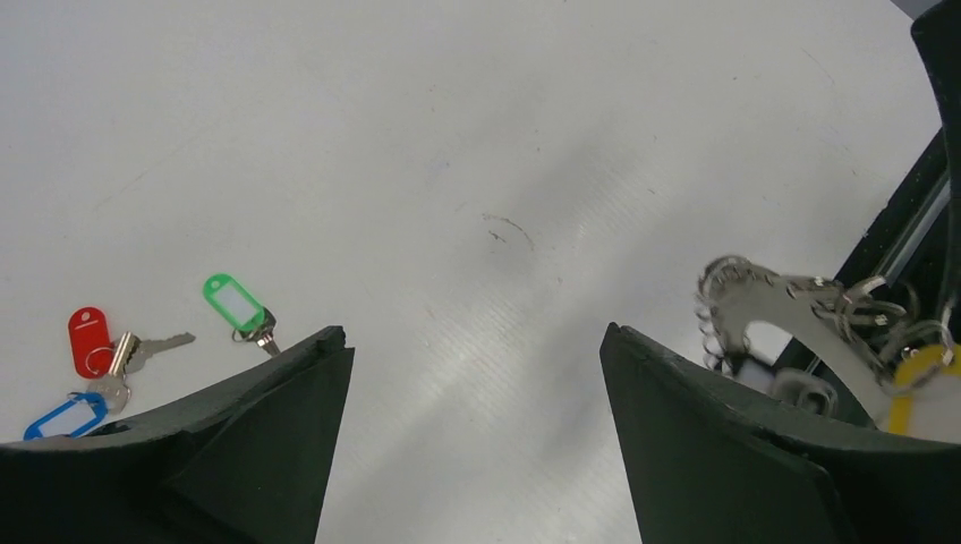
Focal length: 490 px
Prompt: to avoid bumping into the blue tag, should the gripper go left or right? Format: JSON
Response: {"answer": "right"}

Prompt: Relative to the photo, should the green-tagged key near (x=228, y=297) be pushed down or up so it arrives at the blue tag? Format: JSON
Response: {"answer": "down"}

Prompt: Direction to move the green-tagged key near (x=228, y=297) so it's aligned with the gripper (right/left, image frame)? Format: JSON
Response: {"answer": "right"}

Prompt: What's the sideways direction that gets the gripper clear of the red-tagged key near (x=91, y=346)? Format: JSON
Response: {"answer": "right"}

